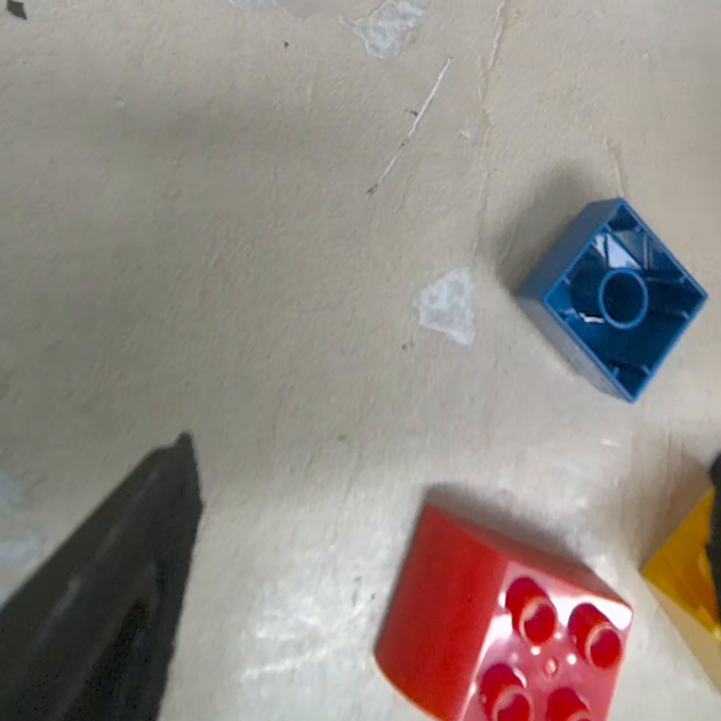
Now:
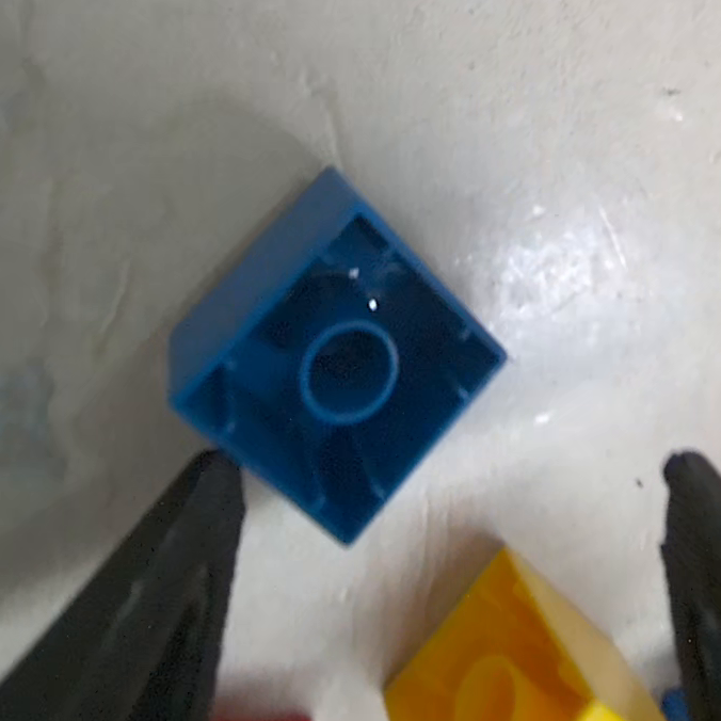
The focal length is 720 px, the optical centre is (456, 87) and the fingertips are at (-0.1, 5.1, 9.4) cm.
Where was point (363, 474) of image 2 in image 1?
[633, 360]
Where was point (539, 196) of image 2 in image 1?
out of view
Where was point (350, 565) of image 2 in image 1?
[622, 455]
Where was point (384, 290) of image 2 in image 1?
[641, 255]
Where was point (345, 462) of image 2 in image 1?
[621, 355]
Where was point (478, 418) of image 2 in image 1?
[696, 356]
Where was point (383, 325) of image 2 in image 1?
[640, 275]
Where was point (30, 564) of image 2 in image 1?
[451, 393]
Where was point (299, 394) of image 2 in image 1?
[598, 306]
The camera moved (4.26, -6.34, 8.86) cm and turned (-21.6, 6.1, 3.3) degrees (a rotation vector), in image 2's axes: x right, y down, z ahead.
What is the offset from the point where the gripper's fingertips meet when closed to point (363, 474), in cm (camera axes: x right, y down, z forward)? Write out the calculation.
In image 1: (633, 360)
Lens distortion: small
Without the rotation = (633, 360) rotated by (21.6, -6.1, -3.3) degrees = (551, 67)
Shift in y = 67 - 474 = -407 px
Pixels from centre = 67 - 87 = -20 px
Depth = (focal length * move down - pixels from centre * move ahead) / shift = (720 * (-6.34) - (-20) * 8.86) / (-407) = (-4564.8 - (-177.2)) / (-407) = -4387.6 / (-407) = 10.8 cm
Right of the camera ~ -1.4 cm
Down from the camera ~ 5.4 cm
From the fingertips = (right, down, depth) - fingertips = (-1.4, 5.4, 10.8) - (-0.1, 5.1, 9.4) = (-1.3, 0.3, 1.4) cm
Is that point where the fingertips would close? maybe
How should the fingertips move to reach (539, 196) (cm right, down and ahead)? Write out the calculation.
In image 1: out of view, so can't triangulate
Depth by eye ~ 12.7 cm
Right of the camera = (x - centre x) * depth / focal length = (539 - 456) * 12.7 / 720 = 1.5 cm
Down from the camera = (y - centre y) * depth / focal length = (196 - 87) * 12.7 / 720 = 1.9 cm
From the fingertips = (right, down, depth) - fingertips = (1.5, 1.9, 12.7) - (-0.1, 5.1, 9.4) = (1.6, -3.2, 3.3) cm
Is that point where the fingertips would close? no
